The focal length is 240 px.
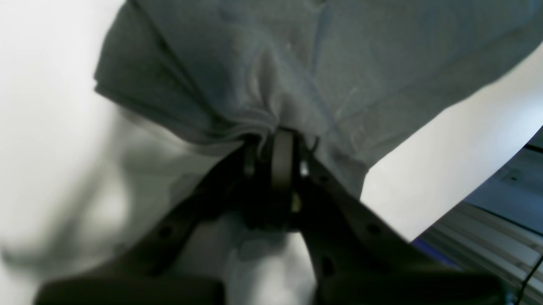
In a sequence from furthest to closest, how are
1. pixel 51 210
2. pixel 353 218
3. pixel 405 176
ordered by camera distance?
1. pixel 405 176
2. pixel 51 210
3. pixel 353 218

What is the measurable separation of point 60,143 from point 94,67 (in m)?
0.033

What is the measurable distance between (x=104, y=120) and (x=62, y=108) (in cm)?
1.3

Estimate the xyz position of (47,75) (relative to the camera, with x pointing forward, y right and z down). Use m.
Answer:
(0.083, -0.078, -0.027)

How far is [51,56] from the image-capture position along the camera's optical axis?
0.082 metres

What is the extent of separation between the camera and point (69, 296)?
4.0cm

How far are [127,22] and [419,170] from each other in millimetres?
207

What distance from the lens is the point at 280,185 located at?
97 millimetres

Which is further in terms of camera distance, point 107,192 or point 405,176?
point 405,176

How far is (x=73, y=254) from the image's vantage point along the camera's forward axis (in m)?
0.111

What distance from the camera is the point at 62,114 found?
8.9 cm

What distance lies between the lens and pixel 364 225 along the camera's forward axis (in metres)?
0.065

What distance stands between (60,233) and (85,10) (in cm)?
9.1

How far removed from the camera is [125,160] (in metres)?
0.103

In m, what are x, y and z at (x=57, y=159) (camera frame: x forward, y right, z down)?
(0.094, -0.084, 0.003)

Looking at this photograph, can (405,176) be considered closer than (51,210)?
No

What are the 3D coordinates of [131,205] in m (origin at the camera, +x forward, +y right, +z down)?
(0.111, -0.064, 0.024)

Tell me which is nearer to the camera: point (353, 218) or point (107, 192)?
point (353, 218)

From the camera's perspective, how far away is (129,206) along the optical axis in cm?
11.2

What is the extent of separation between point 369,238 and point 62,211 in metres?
0.120

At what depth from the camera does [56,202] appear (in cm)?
10.0

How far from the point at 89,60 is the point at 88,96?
0.013 m

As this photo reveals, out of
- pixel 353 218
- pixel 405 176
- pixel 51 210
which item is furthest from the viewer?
pixel 405 176
